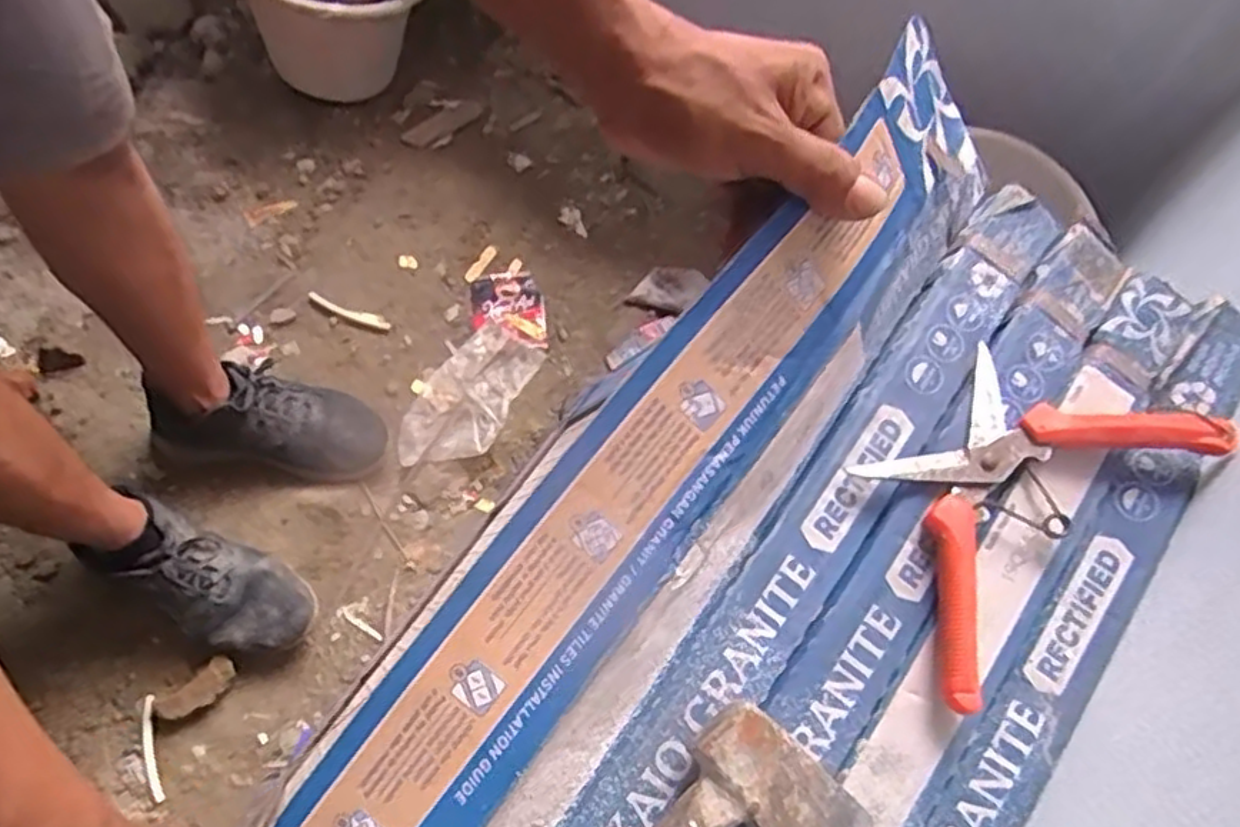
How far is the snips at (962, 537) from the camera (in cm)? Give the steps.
Edge pixels: (1224, 417), (944, 703)
Real size ≈ 18.6 cm
Apparent size = sqrt((1224 - 944)^2 + (703 - 417)^2) = 400 px
Focal length ≈ 820 px
Depth = focal length * real size / apparent size = 820 * 18.6 / 400 = 38.1 cm
